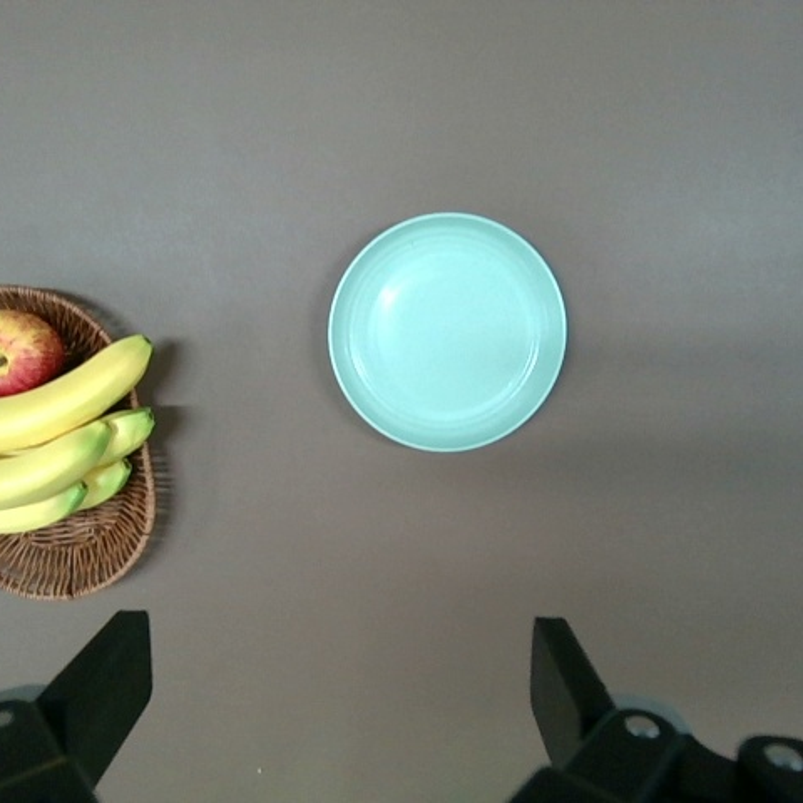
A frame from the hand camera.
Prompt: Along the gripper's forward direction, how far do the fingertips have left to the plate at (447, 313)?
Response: approximately 40.3 centimeters

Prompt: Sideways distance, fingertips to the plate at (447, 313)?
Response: right by 6.4 centimeters

